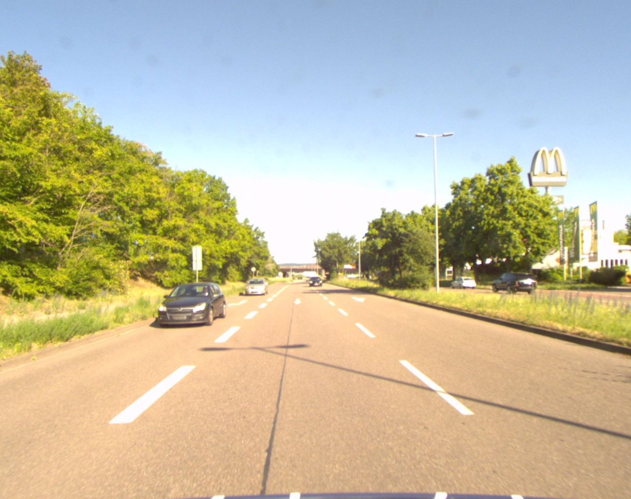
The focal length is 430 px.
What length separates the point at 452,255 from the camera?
74314 millimetres

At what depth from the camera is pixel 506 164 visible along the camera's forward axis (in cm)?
5618

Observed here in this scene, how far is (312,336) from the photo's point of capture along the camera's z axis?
451 inches

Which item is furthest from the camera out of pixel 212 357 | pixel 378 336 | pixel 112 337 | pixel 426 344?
pixel 112 337

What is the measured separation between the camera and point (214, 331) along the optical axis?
13.4 m

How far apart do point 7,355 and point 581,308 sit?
1418 centimetres

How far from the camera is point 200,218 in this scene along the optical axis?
38491 millimetres

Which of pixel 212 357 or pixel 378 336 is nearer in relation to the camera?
pixel 212 357

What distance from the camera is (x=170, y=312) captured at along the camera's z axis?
13.4m

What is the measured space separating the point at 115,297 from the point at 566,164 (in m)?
65.8

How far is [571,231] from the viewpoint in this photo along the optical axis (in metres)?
61.7

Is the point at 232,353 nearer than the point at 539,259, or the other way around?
the point at 232,353

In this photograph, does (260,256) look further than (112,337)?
Yes

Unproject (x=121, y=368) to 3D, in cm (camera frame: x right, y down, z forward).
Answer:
(-381, 232, 814)

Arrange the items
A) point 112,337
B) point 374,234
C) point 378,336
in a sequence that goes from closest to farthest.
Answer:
point 378,336 < point 112,337 < point 374,234

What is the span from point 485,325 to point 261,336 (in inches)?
257

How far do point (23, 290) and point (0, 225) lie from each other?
2994 mm

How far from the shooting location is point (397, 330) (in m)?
12.2

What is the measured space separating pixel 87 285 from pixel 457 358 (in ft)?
60.1

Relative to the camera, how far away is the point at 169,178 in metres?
42.1

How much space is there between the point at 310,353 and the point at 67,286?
628 inches

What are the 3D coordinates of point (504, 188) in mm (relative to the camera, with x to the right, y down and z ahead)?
(23215, -7375, 55270)

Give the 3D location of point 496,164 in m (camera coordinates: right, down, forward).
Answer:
(23.97, -11.15, 59.67)
